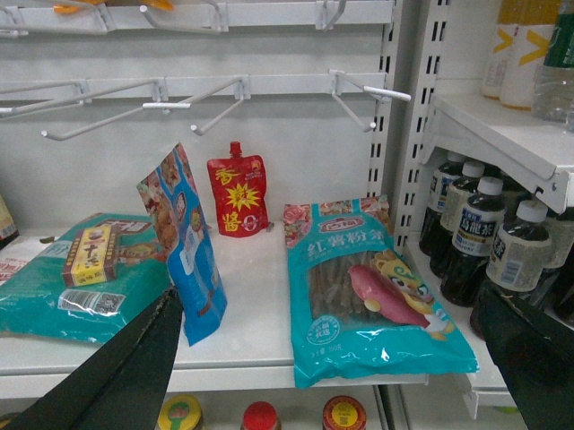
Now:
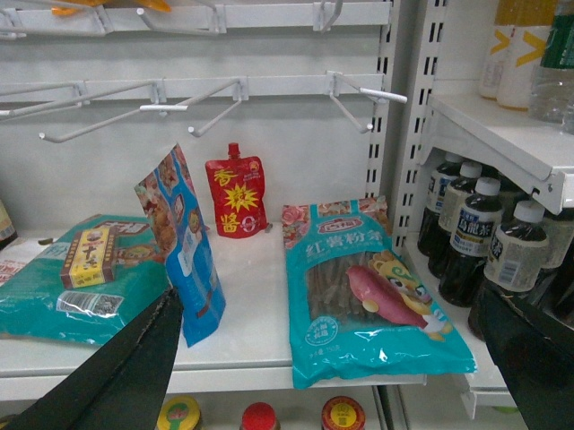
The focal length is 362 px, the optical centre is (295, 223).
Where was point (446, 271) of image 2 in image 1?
[447, 271]
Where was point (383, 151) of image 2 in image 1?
[385, 151]
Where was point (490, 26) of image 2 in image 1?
[493, 25]
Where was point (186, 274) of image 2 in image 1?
[187, 273]
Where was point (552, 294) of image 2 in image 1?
[553, 294]
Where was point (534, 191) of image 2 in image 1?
[537, 190]
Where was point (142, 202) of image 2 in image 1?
[144, 200]
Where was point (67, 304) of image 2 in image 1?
[69, 302]
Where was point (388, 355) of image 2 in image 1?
[390, 354]
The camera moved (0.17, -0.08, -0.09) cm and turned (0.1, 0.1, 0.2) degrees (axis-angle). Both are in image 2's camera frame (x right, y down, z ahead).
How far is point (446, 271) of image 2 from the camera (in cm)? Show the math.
In image 1: (447, 271)
Lens distortion: small
With the camera's turn undone = (447, 271) rotated by (-0.1, -0.1, -0.2) degrees = (446, 271)
Parallax in x = 446 - 446 = 0 px, too small to triangulate
Depth by eye ≈ 59.1 cm
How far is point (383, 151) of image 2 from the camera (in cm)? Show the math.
In image 1: (385, 151)
Lens distortion: small
With the camera's turn undone = (385, 151) rotated by (-0.1, -0.1, -0.2) degrees = (384, 151)
Parallax in x = 384 - 383 = 1 px, too small to triangulate
Depth by eye ≈ 68.0 cm
